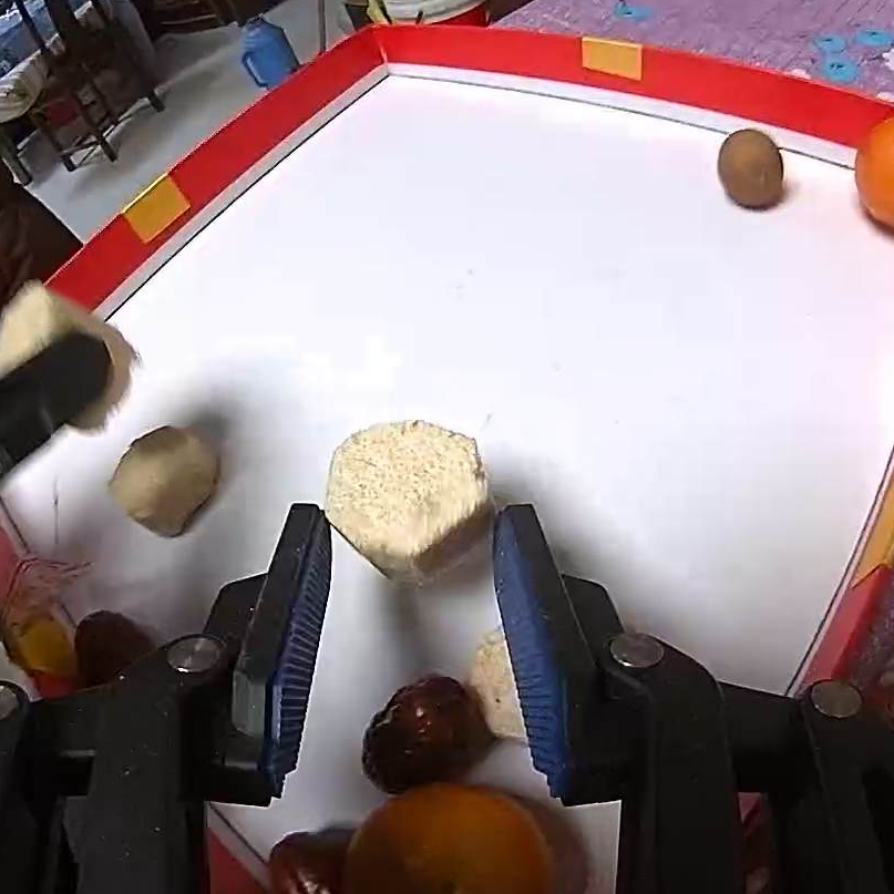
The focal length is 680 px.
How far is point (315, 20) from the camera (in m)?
2.84
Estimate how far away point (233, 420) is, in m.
0.19
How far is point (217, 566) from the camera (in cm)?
16.1
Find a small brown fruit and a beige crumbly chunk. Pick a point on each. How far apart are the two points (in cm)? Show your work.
Small brown fruit: pixel (748, 164), depth ≈ 17.6 cm
Beige crumbly chunk: pixel (409, 499), depth ≈ 11.8 cm
Gap in the image plane ≈ 12.8 cm
Depth gap = 17.6 - 11.8 = 5.8 cm
Distance = sqrt(gap in the image plane^2 + depth gap^2) = sqrt(12.8^2 + 5.8^2) = 14.1 cm
